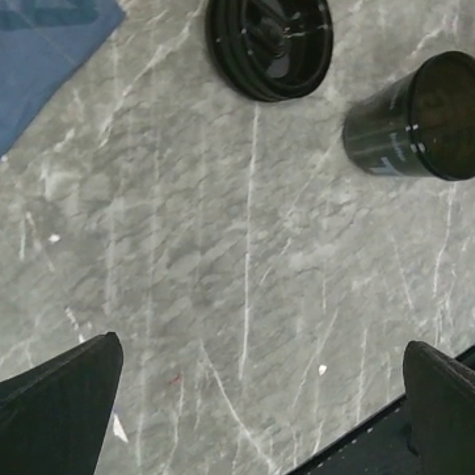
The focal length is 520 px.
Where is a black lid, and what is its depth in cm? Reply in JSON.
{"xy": [269, 21], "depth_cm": 34.9}
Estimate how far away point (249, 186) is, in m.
0.394
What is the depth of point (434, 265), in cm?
51.7
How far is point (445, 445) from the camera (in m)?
0.111
